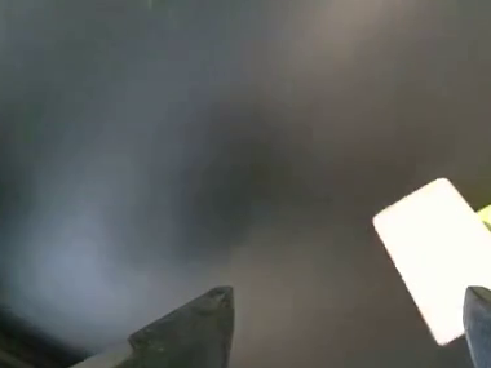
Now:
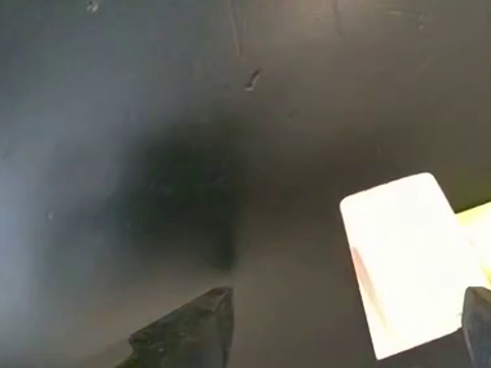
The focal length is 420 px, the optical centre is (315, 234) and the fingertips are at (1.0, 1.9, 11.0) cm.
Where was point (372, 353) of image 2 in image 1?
[433, 339]
